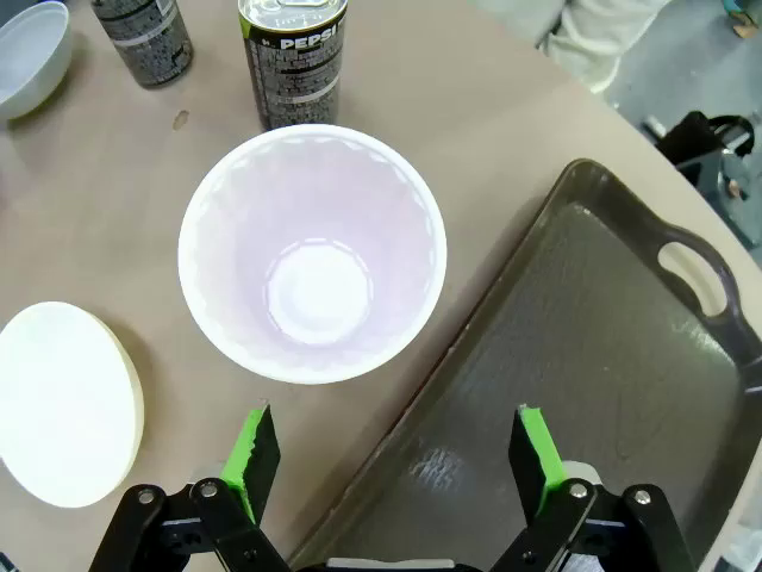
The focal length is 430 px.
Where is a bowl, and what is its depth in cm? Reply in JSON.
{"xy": [313, 249], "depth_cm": 24.7}
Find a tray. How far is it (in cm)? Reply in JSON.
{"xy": [586, 333], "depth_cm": 26.9}
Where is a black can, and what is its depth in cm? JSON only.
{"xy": [147, 30], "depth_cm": 19.9}
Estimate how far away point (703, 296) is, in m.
0.290
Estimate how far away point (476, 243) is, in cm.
27.0
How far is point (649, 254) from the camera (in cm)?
28.5
